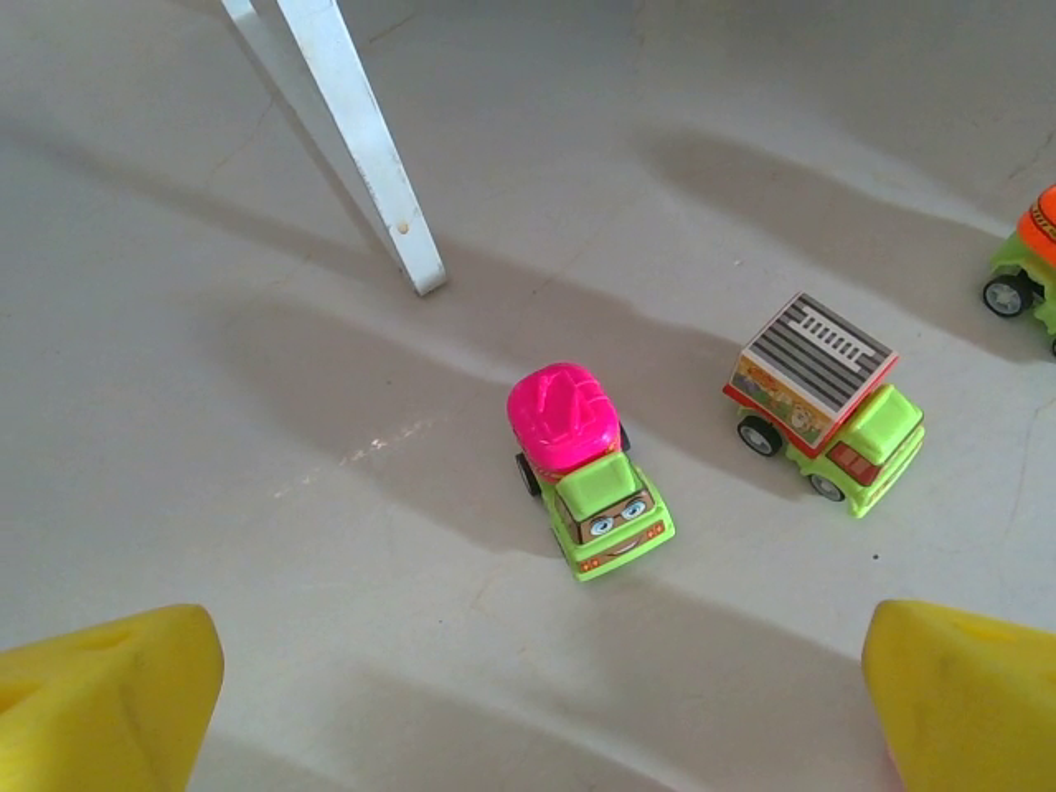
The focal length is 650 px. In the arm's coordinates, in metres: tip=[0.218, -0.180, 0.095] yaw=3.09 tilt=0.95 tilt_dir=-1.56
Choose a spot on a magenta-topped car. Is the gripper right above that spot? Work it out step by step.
Magenta-topped car: at (586, 471)
Where the gripper would land: (567, 685)
Gap right in the image ≈ 0.008 m
Gap up in the image ≈ 0.045 m
Image right, in the arm's axes = (cos(yaw), sin(yaw)) = (cos(3.09), sin(3.09)) = (-0.999, 0.052)
Image up, in the arm's axes = (-sin(yaw), cos(yaw)) = (-0.052, -0.999)
Move = gap right * image right + gap up * image up = 0.008 * (-0.999, 0.052) + 0.045 * (-0.052, -0.999) = (-0.010, -0.045) m
Target = tip + move = (0.218, -0.180) + (-0.010, -0.045) = (0.208, -0.225) m
Distance to move = sqrt((-0.010)^2 + (-0.045)^2) = 0.046 m
Lined up (within 0.02 m)? 0.046 >= 0.02, so no
